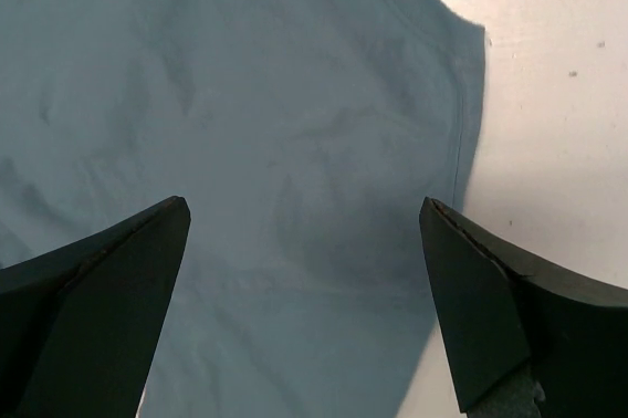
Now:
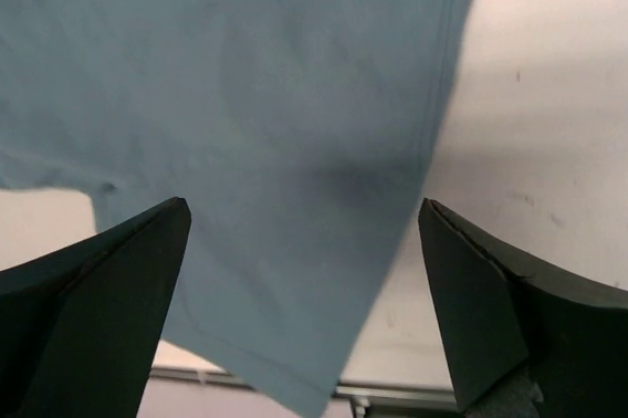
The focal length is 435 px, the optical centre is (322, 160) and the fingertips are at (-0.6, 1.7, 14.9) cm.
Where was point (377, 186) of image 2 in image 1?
[402, 304]
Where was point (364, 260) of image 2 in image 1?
[390, 360]
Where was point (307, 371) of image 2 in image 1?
out of view
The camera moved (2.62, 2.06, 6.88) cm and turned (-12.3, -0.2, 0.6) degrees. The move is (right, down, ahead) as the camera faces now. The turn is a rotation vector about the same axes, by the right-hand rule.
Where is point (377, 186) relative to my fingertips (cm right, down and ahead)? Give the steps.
Match in image 1: (402, 304)
Lens distortion: small
Corrected for the turn = (402, 304) rotated by (12.3, 0.2, -0.6) degrees = (401, 205)
Shift in x = 401 - 377 = 24 px
Pixels from centre = 401 - 322 = 79 px
Depth = (focal length * move right - pixels from centre * move ahead) / shift = (435 * 2.62 - 79 * 6.88) / 24 = (1139.7 - 543.52) / 24 = 596.18 / 24 = 24.8 cm
Right of the camera = (x - centre x) * depth / focal length = (377 - 322) * 24.8 / 435 = 3.1 cm
Down from the camera = (y - centre y) * depth / focal length = (186 - 160) * 24.8 / 435 = 1.5 cm
Offset = (right, down, depth) - fingertips = (3.1, 1.5, 24.8) - (-0.6, 1.7, 14.9) = (3.7, -0.2, 9.9) cm
If I closed now, would that point be between the fingertips? no
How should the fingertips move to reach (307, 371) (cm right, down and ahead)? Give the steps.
Match in image 1: out of view, so can't triangulate
Depth ≈ 31.3 cm
Right of the camera = (x - centre x) * depth / focal length = (307 - 322) * 31.3 / 435 = -1.1 cm
Down from the camera = (y - centre y) * depth / focal length = (371 - 160) * 31.3 / 435 = 15.2 cm
Offset = (right, down, depth) - fingertips = (-1.1, 15.2, 31.3) - (-0.6, 1.7, 14.9) = (-0.5, 13.5, 16.4) cm
If I closed now, would that point be between the fingertips? no
